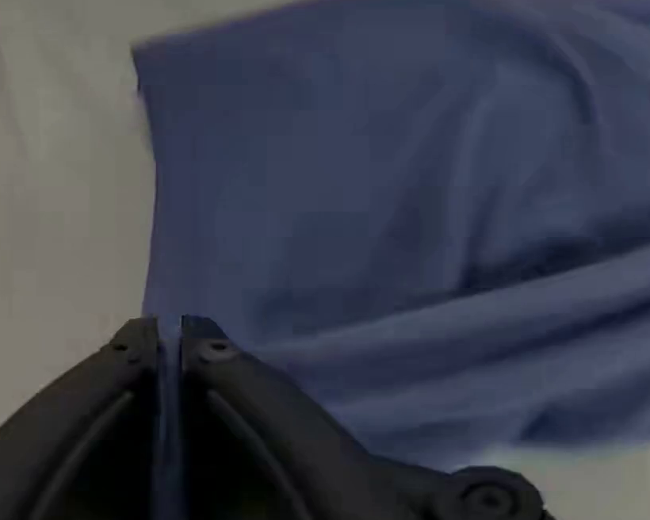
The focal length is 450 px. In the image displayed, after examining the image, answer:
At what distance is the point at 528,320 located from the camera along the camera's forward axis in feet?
0.54

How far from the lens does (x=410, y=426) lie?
0.512 feet

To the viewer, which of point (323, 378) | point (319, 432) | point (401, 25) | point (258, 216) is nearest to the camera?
point (319, 432)

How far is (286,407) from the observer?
0.08 meters

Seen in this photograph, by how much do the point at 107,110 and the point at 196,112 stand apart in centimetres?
4.9

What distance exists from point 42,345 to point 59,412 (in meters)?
0.11

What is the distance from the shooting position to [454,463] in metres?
0.15

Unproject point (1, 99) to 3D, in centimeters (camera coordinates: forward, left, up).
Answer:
(19.7, 18.1, 8.6)

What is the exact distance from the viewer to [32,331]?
0.16 metres

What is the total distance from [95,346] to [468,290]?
0.471 ft

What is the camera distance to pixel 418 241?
6.85 inches

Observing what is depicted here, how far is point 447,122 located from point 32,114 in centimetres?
21.0

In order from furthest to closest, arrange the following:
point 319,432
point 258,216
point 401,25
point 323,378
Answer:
point 401,25, point 258,216, point 323,378, point 319,432

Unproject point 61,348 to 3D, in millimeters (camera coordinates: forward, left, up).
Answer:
(161, 102, -41)

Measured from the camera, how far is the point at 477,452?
155 millimetres

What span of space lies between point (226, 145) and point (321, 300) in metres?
0.08

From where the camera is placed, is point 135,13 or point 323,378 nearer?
point 323,378

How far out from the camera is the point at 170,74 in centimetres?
20.1

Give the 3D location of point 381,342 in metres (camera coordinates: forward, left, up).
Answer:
(0.158, -0.020, -0.028)

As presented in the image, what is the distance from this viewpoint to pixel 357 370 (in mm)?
156

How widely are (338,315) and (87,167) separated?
13.1cm

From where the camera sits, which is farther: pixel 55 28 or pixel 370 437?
pixel 55 28
